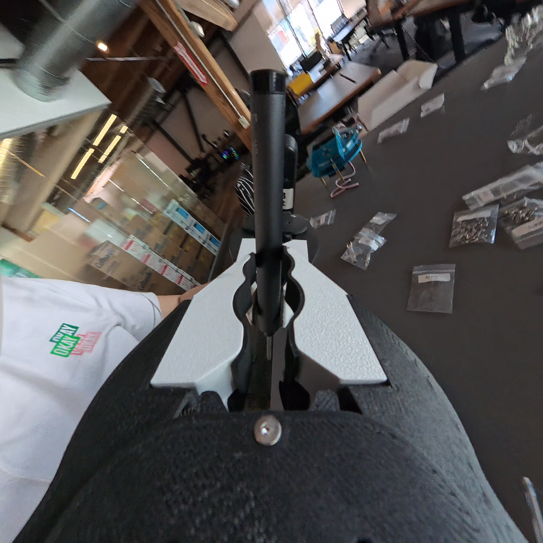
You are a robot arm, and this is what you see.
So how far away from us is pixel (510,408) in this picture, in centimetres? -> 16.8 centimetres from the camera.
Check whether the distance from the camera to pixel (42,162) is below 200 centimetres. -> No
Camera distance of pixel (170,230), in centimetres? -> It's 322.7 centimetres away.
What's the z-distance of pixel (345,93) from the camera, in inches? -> It's 80.9 inches away.
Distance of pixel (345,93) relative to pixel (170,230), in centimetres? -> Just about 260.8 centimetres.
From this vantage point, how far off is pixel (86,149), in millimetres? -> 3516 millimetres from the camera.
